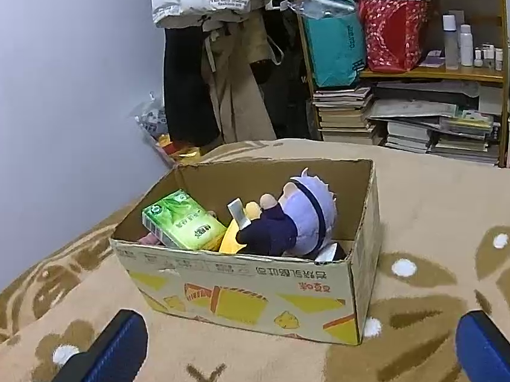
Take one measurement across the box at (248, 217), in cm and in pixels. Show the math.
True size ≈ 18.0 cm
Opposite edges: (232, 326), (258, 159)
Apparent size = √((258 − 232)² + (326 − 159)²) = 169 px
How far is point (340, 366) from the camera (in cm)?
30.7
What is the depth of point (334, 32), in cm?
109.2
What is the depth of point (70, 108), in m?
1.121
